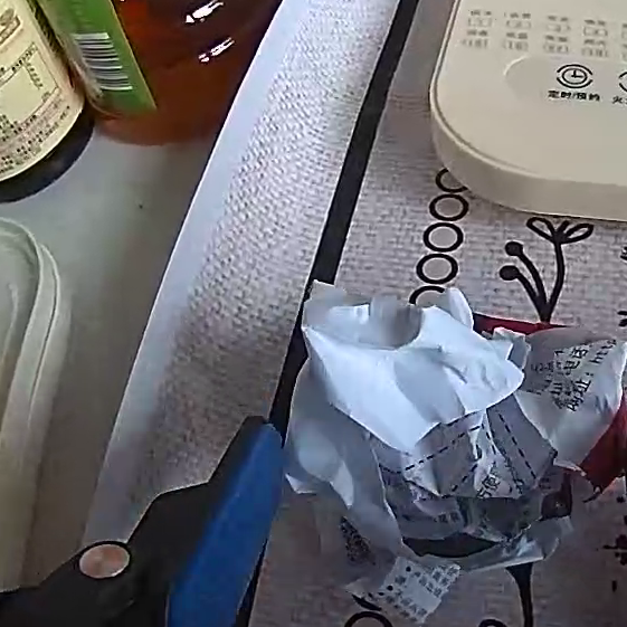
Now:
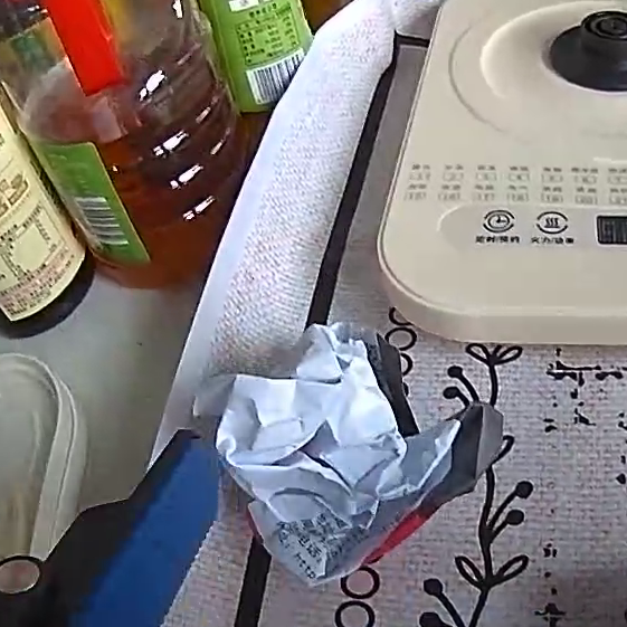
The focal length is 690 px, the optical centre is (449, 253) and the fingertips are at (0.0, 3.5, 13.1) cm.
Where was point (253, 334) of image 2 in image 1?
[274, 194]
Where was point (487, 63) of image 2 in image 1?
out of view
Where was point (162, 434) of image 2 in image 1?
[157, 316]
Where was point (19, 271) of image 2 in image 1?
[5, 122]
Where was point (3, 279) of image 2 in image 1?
out of view
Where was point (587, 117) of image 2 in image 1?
out of view
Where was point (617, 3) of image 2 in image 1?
out of view
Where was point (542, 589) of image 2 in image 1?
[613, 518]
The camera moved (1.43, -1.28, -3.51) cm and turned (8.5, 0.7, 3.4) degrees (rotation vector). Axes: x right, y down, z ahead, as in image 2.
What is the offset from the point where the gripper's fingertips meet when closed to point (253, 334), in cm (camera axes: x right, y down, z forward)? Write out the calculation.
In image 1: (274, 194)
Lens distortion: too large to triangulate
Depth ~ 22.8 cm
Right of the camera ~ -6.7 cm
Down from the camera ~ 2.8 cm
Offset = (right, down, depth) - fingertips = (-6.7, 2.8, 22.8) - (0.0, 3.5, 13.1) = (-6.7, -0.7, 9.7) cm
Would closing now pinch that exact spot? no
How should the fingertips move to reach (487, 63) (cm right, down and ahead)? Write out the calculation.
In image 1: out of view, so can't triangulate
Depth ~ 30.0 cm
Right of the camera ~ 1.7 cm
Down from the camera ~ -8.5 cm
Offset = (right, down, depth) - fingertips = (1.7, -8.5, 30.0) - (0.0, 3.5, 13.1) = (1.7, -12.0, 16.9) cm
Would closing now pinch that exact spot? no
